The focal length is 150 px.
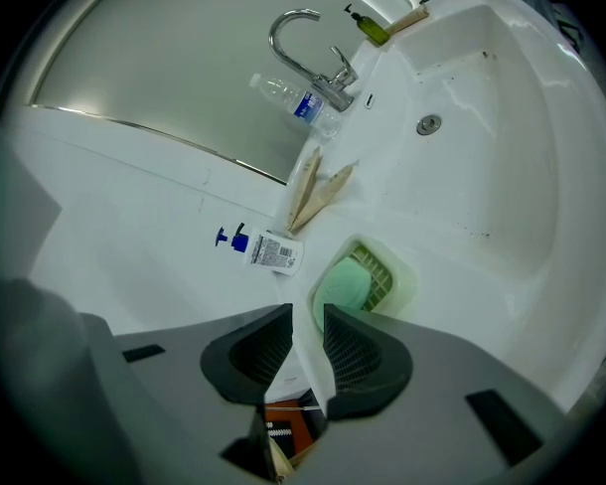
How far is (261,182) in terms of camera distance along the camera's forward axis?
36.1cm

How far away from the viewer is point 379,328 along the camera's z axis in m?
0.068

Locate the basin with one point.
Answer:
[487,132]

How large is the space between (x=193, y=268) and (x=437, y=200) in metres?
0.534

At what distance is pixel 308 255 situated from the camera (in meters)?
0.291

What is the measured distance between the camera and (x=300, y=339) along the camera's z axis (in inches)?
7.90

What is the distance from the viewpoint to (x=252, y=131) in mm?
453

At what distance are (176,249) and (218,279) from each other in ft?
0.479

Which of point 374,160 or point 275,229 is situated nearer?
point 374,160

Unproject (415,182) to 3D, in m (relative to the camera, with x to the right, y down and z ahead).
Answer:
(0.134, -0.070, 0.145)

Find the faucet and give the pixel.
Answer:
(335, 89)

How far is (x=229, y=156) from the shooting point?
0.462 m

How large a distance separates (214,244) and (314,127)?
15.61 inches

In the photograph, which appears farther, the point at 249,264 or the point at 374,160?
the point at 249,264

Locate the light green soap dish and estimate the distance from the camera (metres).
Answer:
[400, 280], 0.105 metres

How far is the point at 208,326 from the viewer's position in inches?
2.63

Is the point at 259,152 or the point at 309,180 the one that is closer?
the point at 309,180

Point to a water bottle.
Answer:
(293, 96)

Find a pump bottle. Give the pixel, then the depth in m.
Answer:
[261,248], 0.266 m

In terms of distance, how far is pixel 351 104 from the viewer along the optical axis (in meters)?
0.282

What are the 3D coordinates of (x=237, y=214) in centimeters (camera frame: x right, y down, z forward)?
(-17.0, -7.2, 37.1)

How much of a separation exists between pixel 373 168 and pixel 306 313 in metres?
0.257
